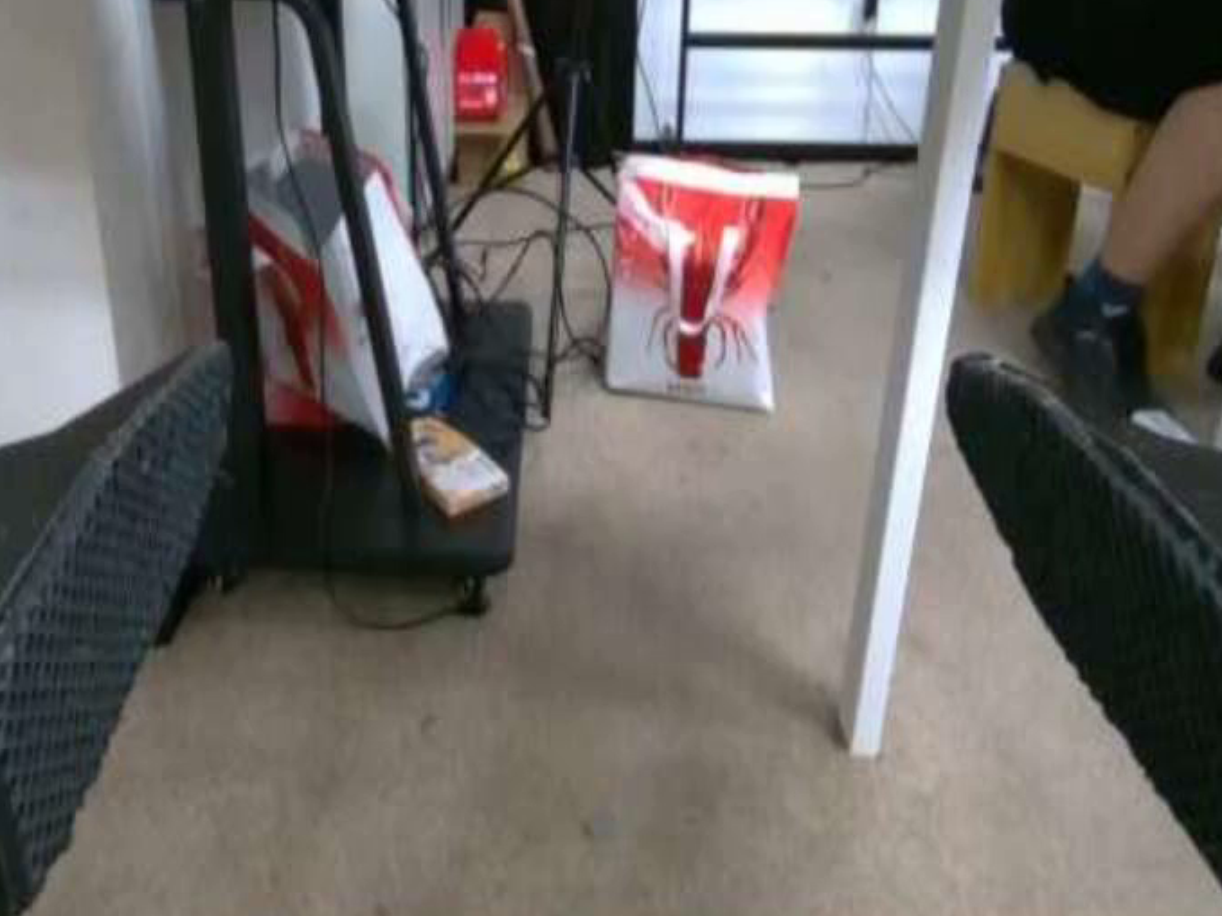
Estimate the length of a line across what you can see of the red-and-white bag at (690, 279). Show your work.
True size ≈ 26.1 cm
Edge pixels: (615, 270), (775, 291)
Apparent size = √((775 - 615)² + (291 - 270)²) = 161 px
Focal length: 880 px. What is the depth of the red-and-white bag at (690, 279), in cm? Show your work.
Depth = focal length · true size / apparent size = 880 · 26.1 / 161 = 142.7 cm
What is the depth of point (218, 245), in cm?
100.9
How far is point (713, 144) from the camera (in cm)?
283.6
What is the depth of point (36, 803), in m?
0.072
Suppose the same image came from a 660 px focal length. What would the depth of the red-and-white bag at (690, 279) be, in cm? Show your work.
Depth = focal length · true size / apparent size = 660 · 26.1 / 161 = 107.0 cm
